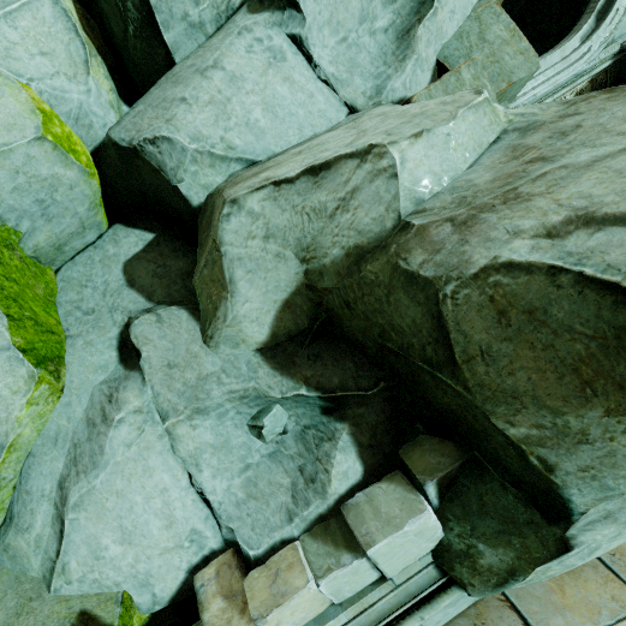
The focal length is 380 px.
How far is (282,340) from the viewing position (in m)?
2.88

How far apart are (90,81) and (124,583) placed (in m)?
4.68

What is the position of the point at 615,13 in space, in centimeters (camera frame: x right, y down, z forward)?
(591, -584, 808)

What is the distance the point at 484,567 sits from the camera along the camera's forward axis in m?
2.37

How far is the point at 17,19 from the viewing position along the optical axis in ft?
11.8

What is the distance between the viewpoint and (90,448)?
2.86 m

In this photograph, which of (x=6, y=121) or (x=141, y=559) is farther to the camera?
(x=6, y=121)

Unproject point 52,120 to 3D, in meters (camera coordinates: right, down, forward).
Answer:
(-2.30, -1.69, 3.37)

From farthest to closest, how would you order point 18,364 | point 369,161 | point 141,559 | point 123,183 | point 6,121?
point 123,183 → point 6,121 → point 18,364 → point 141,559 → point 369,161

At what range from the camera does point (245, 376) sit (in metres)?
2.79

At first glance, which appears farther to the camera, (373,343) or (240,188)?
(240,188)

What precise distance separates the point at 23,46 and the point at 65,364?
3.09 m

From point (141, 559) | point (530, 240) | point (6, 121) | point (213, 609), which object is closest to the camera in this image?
point (530, 240)

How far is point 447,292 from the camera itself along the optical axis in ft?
6.44

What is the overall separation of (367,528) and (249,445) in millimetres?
1042

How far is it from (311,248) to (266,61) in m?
2.12

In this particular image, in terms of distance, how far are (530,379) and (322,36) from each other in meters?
3.52

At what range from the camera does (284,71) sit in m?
3.60

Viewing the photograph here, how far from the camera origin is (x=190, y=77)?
352 centimetres

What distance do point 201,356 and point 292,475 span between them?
3.71ft

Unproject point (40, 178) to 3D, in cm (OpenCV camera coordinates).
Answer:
(-241, -118, 334)

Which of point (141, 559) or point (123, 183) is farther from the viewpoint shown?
point (123, 183)

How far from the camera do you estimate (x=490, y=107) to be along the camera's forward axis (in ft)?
8.13
